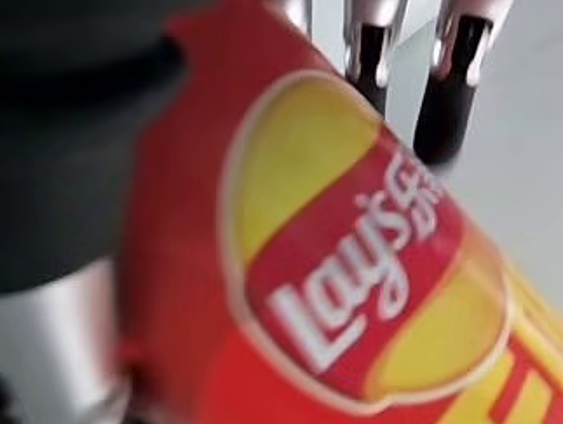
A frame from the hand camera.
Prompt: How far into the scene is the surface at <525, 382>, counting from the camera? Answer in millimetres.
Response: about 82 millimetres

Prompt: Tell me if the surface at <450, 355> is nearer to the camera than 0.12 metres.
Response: yes

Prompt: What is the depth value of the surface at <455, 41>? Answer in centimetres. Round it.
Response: about 14 centimetres

